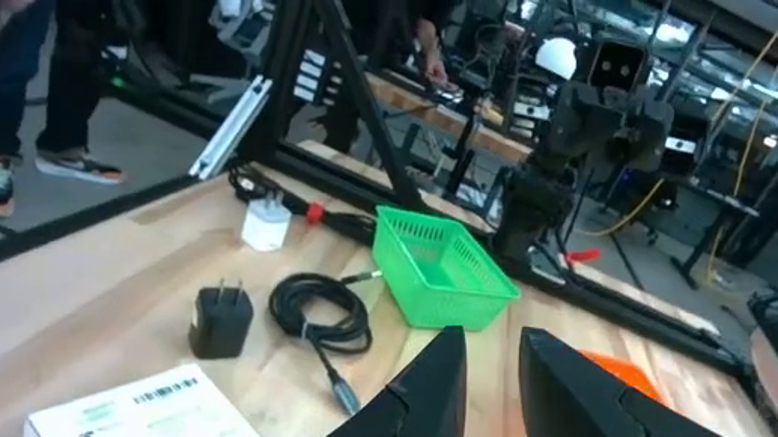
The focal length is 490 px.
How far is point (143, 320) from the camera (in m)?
0.334
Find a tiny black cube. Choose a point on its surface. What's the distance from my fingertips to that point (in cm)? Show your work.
Where the fingertips would meet: at (502, 351), depth ≈ 10.9 cm
Tiny black cube: at (221, 308), depth ≈ 32.1 cm
Forward = object depth − fingertip depth = 32.1 − 10.9 = 21.2 cm
Right of the fingertips ≈ -16.4 cm
Down from the fingertips ≈ 0.8 cm
Straight-line distance = √(forward² + right² + down²) = √(21.2² + (-16.4)² + 0.8²) = 26.8 cm
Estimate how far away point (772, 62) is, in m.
3.554
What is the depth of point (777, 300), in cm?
31.0
